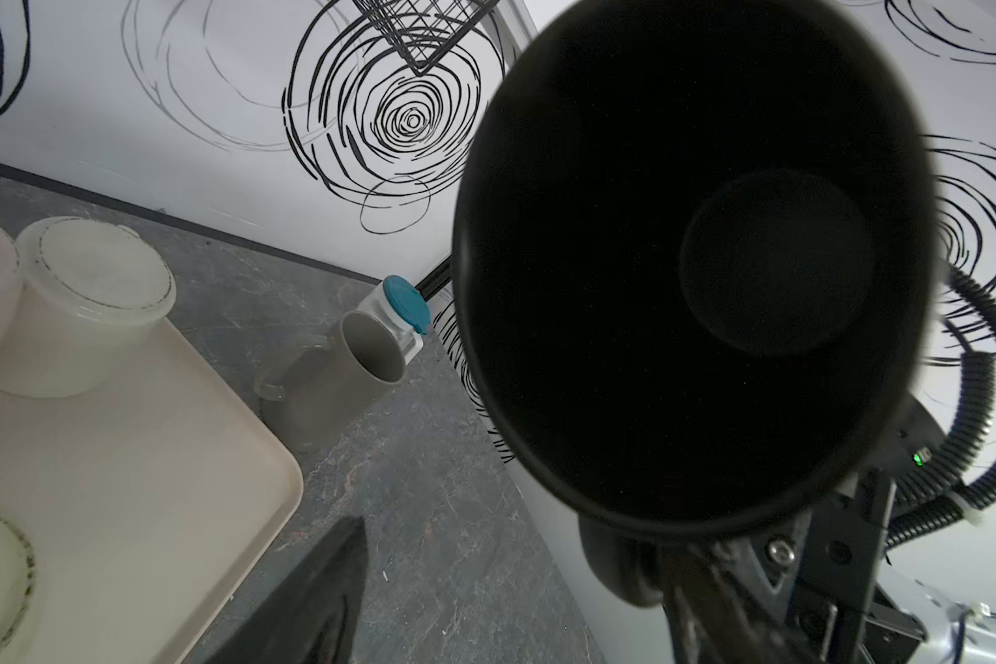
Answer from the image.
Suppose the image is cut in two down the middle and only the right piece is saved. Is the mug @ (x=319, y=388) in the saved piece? No
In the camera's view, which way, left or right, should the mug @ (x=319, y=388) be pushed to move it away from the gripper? Left
